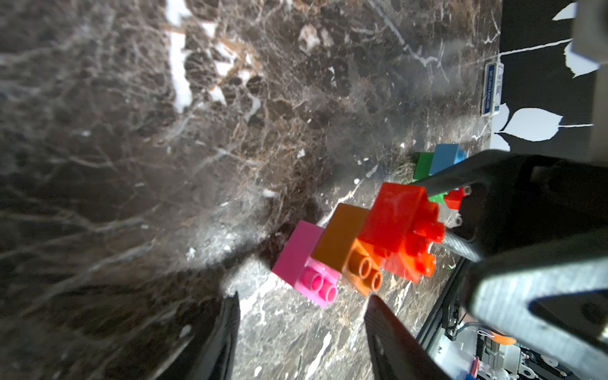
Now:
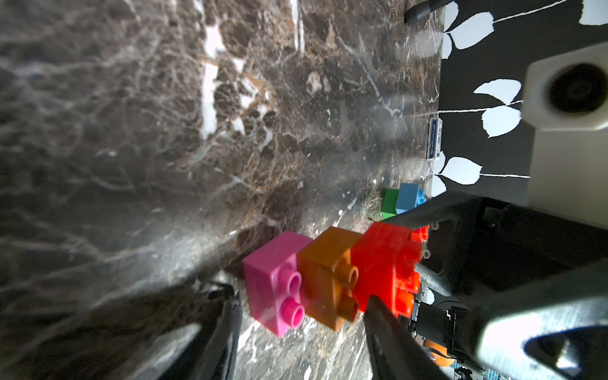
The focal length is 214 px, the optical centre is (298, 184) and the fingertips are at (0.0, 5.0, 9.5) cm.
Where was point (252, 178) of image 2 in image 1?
[240, 149]
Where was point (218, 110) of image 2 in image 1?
[192, 81]
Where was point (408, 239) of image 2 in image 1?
[420, 204]
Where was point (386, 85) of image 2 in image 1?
[415, 28]
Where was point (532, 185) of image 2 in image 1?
[596, 136]
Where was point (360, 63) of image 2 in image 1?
[374, 6]
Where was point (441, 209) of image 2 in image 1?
[468, 171]
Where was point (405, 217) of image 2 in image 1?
[425, 182]
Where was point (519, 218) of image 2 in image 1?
[571, 174]
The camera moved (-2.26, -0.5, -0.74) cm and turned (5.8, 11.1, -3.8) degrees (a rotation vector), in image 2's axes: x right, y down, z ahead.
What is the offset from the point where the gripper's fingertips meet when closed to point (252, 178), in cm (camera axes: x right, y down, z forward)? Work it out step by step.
Same point in image 1: (240, 149)
Lens distortion: small
With the camera's turn undone = (240, 149) rotated by (-5.8, -11.1, 3.8) degrees = (195, 164)
Shift in x = 195 - 252 = -57 px
Pixels from centre = 195 - 298 = -103 px
Depth = (focal length * move right - pixels from centre * move ahead) / shift = (214 * (-2.26) - (-103) * (-0.74)) / (-57) = (-483.64 - 76.22) / (-57) = -559.86 / (-57) = 9.8 cm
Right of the camera = (x - centre x) * depth / focal length = (252 - 298) * 9.8 / 214 = -2.1 cm
Down from the camera = (y - centre y) * depth / focal length = (178 - 184) * 9.8 / 214 = -0.3 cm
Offset = (right, down, depth) - fingertips = (-2.1, -0.3, 9.8) - (0.0, 5.0, 9.5) = (-2.1, -5.3, 0.3) cm
Between the fingers? no
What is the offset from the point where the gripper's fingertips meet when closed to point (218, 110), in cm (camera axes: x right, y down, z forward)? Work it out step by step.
Same point in image 1: (192, 81)
Lens distortion: small
With the camera's turn undone = (192, 81) rotated by (-5.8, -11.1, 3.8) degrees = (148, 87)
Shift in x = 148 - 218 = -70 px
Pixels from centre = 148 - 298 = -150 px
Depth = (focal length * move right - pixels from centre * move ahead) / shift = (214 * (-2.26) - (-150) * (-0.74)) / (-70) = (-483.64 - 111) / (-70) = -594.64 / (-70) = 8.5 cm
Right of the camera = (x - centre x) * depth / focal length = (218 - 298) * 8.5 / 214 = -3.2 cm
Down from the camera = (y - centre y) * depth / focal length = (110 - 184) * 8.5 / 214 = -2.9 cm
Offset = (right, down, depth) - fingertips = (-3.2, -2.9, 8.5) - (0.0, 5.0, 9.5) = (-3.2, -7.9, -1.0) cm
Between the fingers? no
